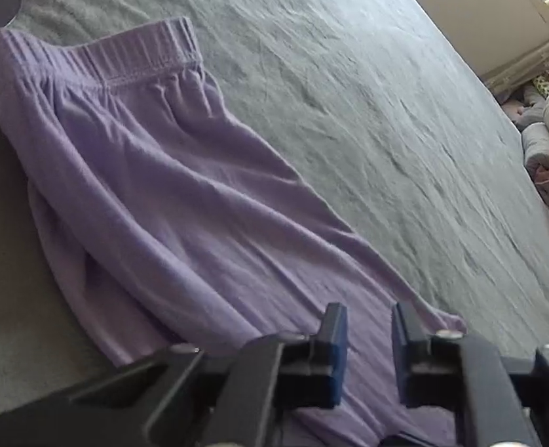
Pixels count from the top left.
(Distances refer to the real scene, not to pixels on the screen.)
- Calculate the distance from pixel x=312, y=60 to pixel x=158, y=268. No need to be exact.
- 31 centimetres
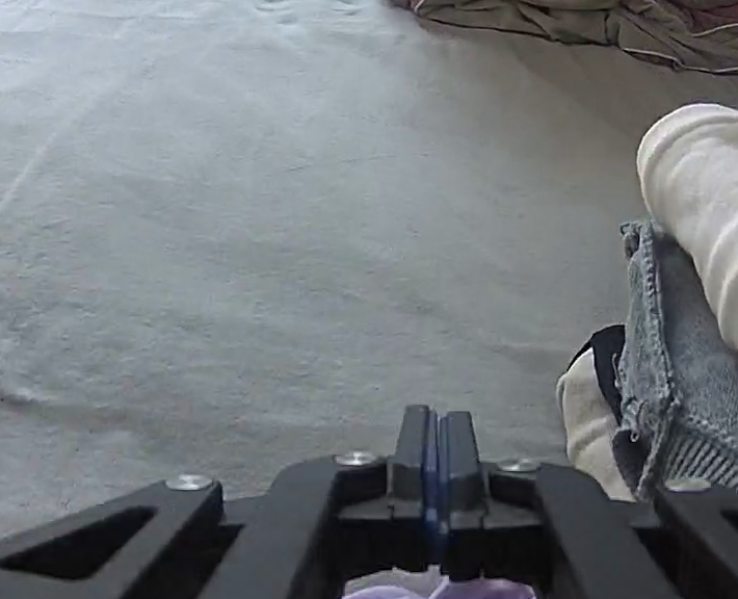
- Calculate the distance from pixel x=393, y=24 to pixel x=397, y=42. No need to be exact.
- 5 centimetres
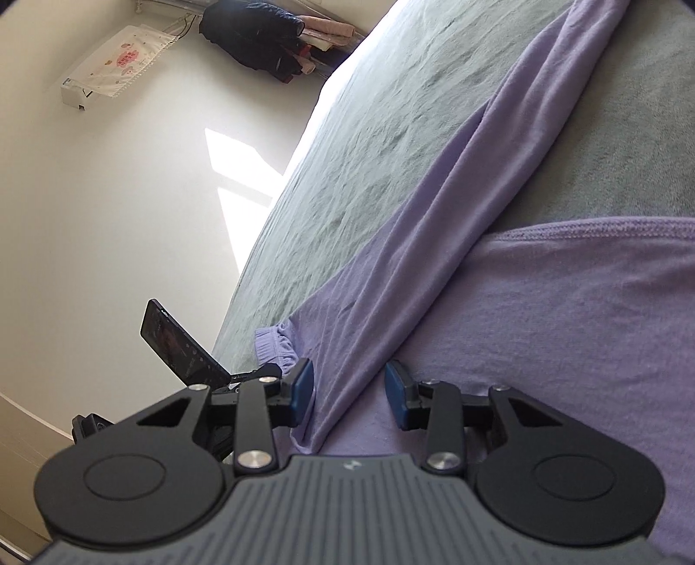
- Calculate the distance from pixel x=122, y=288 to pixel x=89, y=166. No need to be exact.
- 84 centimetres
